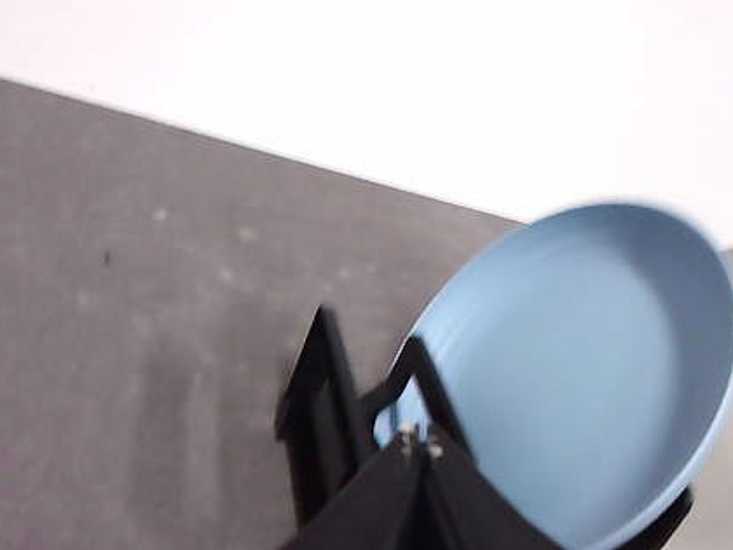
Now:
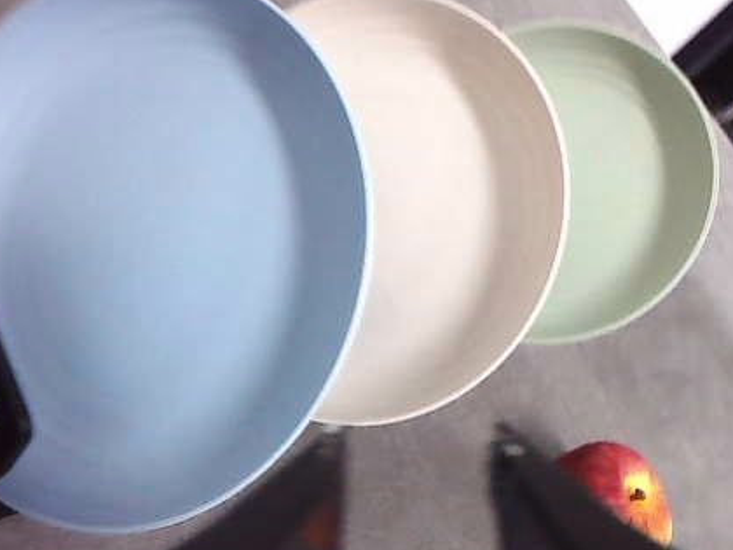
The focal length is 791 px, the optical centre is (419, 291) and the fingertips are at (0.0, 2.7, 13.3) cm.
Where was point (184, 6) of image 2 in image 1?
[600, 233]
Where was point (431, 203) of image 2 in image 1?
out of view
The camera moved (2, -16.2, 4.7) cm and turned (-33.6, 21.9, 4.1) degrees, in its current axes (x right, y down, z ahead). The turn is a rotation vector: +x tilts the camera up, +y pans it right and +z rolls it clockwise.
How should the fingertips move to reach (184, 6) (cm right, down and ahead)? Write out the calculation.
In image 1: (600, 233)
Lens distortion: small
Corrected for the turn = (600, 233) rotated by (33.6, -21.9, -4.1) degrees = (265, -329)
Parallax in y = -329 − 6 = -335 px
Pixels from centre = -329 − 291 = -620 px
Depth = (focal length × move down − pixels from centre × move ahead) ÷ parallax = (791 × (-16.2) − (-620) × 4.7) ÷ (-335) = (-12814.2 − (-2914)) ÷ (-335) = -9900.2 ÷ (-335) = 29.6 cm
Right of the camera = (x − centre x) × depth ÷ focal length = (184 − 419) × 29.6 ÷ 791 = -8.8 cm
Down from the camera = (y − centre y) × depth ÷ focal length = (6 − 291) × 29.6 ÷ 791 = -10.7 cm
From the fingertips = (right, down, depth) − fingertips = (-8.8, -10.7, 29.6) − (0.0, 2.7, 13.3) = (-8.8, -13.4, 16.3) cm
Would the fingertips close on that exact spot? no
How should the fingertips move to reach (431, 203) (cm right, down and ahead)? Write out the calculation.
In image 1: out of view, so can't triangulate
Depth ≈ 37.0 cm
Right of the camera = (x − centre x) × depth ÷ focal length = (431 − 419) × 37.0 ÷ 791 = 0.6 cm
Down from the camera = (y − centre y) × depth ÷ focal length = (203 − 291) × 37.0 ÷ 791 = -4.1 cm
From the fingertips = (right, down, depth) − fingertips = (0.6, -4.1, 37.0) − (0.0, 2.7, 13.3) = (0.6, -6.8, 23.7) cm
Would the fingertips close on that exact spot? no
